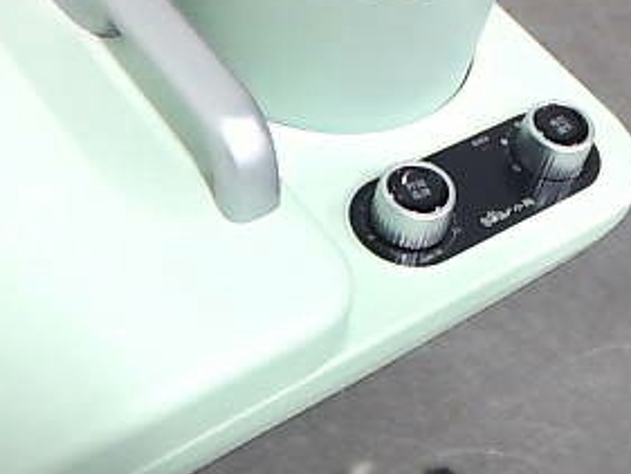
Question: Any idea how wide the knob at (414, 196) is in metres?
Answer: Around 0.034 m across.

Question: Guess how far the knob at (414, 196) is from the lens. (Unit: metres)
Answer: The depth is 0.422 m.

